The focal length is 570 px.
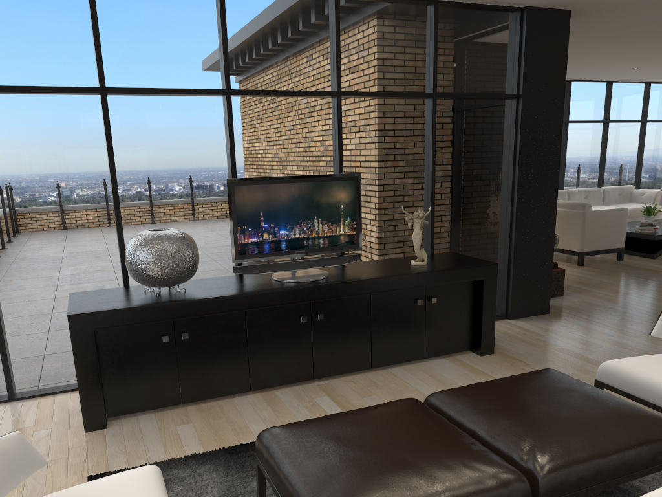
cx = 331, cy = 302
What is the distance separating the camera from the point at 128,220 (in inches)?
158

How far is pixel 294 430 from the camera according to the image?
239 cm

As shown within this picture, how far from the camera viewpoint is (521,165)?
511cm

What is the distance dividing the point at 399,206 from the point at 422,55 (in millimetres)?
1217

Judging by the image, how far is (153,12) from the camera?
379 centimetres

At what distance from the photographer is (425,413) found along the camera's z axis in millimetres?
2520

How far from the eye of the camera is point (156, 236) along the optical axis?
3.53m

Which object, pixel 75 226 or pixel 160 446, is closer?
pixel 160 446

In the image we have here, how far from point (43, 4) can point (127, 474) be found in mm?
3031

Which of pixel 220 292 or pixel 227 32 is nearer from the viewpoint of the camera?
pixel 220 292

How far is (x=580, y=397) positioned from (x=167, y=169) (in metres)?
3.04

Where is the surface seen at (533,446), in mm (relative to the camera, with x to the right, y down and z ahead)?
(789, 559, 2223)

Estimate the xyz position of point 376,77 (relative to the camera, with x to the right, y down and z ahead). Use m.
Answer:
(0.36, -1.78, 4.50)

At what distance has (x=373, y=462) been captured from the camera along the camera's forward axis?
2105 mm

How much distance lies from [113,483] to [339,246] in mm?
2491

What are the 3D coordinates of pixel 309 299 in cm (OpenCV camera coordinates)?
(-15, -2, 383)

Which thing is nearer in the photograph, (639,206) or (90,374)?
(90,374)

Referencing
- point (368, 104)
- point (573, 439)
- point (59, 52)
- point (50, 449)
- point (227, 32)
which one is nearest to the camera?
point (573, 439)

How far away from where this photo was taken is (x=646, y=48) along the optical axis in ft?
23.0

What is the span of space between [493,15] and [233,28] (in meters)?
2.24

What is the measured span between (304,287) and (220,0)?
2031mm

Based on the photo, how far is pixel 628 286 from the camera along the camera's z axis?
21.8 ft

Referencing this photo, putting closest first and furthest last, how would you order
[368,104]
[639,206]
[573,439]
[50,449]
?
[573,439] → [50,449] → [368,104] → [639,206]
